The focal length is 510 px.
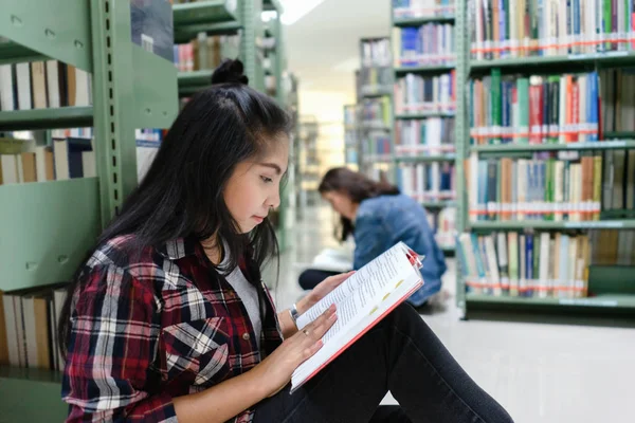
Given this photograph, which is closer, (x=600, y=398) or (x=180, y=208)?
(x=180, y=208)

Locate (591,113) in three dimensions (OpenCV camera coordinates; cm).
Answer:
(124, -44, 231)

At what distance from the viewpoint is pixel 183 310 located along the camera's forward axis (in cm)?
79

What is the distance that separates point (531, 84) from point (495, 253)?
82 cm

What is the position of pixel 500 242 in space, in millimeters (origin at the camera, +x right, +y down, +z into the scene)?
(881, 151, 2463)

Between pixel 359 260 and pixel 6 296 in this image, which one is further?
pixel 359 260

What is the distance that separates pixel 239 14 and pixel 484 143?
6.29 feet

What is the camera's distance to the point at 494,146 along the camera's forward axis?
2.43 metres

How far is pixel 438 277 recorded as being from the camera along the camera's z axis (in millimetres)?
2684

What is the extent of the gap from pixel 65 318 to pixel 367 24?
621cm

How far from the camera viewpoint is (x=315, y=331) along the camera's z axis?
0.87 meters

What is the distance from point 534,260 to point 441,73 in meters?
2.29

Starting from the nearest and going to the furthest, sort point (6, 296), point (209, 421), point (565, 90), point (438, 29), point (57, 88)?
1. point (209, 421)
2. point (6, 296)
3. point (57, 88)
4. point (565, 90)
5. point (438, 29)

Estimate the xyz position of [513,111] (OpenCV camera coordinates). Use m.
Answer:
(0.93, -0.47, 2.42)

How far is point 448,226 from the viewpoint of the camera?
4180 millimetres

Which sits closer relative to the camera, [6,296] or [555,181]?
[6,296]

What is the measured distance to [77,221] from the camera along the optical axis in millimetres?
1006

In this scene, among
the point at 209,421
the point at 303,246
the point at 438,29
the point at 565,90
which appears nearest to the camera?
the point at 209,421

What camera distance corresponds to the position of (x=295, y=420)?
0.86m

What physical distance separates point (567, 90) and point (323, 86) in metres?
8.96

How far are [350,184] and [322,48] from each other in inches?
216

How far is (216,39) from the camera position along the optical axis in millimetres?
3387

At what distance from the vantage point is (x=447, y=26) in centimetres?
401
